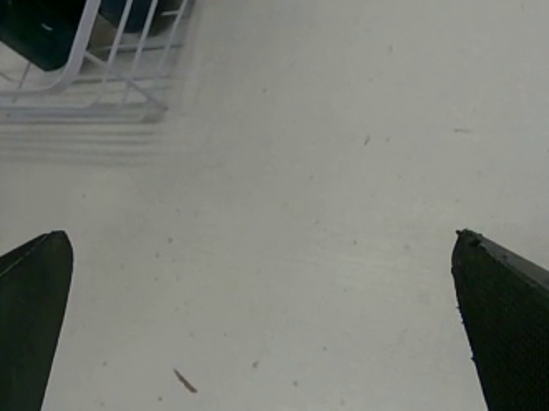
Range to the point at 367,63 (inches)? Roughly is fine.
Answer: 17 in or so.
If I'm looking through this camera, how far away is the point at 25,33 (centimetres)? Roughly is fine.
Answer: Its depth is about 55 cm.
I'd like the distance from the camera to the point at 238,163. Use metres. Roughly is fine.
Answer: Roughly 0.47 m from the viewpoint.
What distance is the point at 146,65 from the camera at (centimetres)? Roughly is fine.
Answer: Its depth is about 56 cm.
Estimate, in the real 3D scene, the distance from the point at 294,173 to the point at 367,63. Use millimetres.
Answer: roughly 89 mm
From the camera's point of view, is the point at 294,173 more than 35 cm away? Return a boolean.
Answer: True
